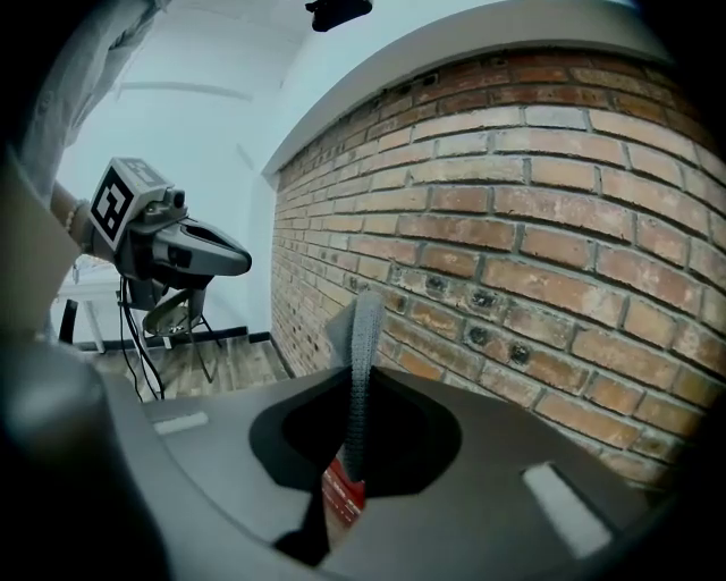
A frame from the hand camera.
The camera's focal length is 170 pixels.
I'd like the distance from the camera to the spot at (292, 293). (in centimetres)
93.2
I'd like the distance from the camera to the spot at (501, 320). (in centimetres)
23.3
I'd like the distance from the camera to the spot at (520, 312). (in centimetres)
21.1
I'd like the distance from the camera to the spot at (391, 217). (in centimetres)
39.3
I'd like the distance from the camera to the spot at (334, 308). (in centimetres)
59.9
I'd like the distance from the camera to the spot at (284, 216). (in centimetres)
102.4
